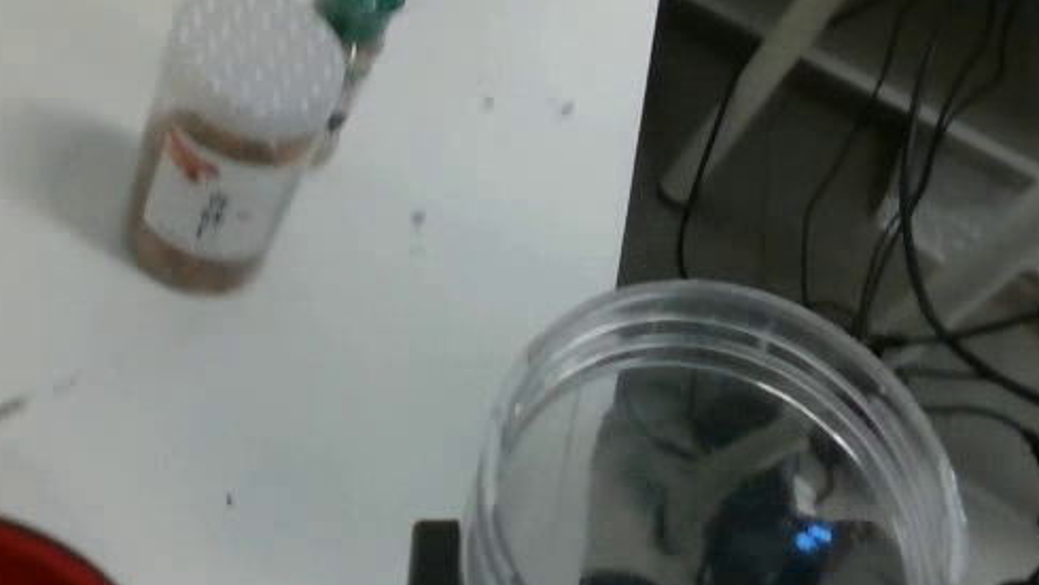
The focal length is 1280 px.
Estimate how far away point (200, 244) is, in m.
0.508
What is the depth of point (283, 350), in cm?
54.3
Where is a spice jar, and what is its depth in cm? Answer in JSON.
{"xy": [253, 75], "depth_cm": 45.3}
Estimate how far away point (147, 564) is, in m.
0.476
